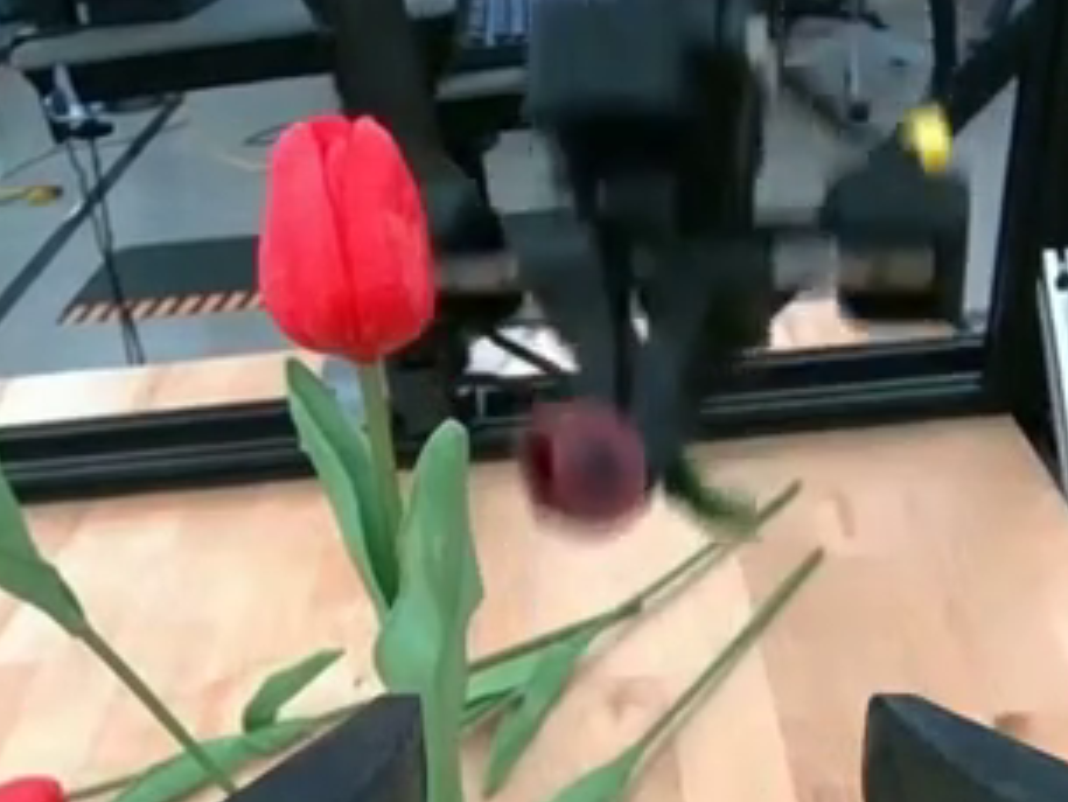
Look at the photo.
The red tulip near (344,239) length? ~4.6 centimetres.
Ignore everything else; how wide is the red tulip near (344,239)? ~3.3 centimetres.
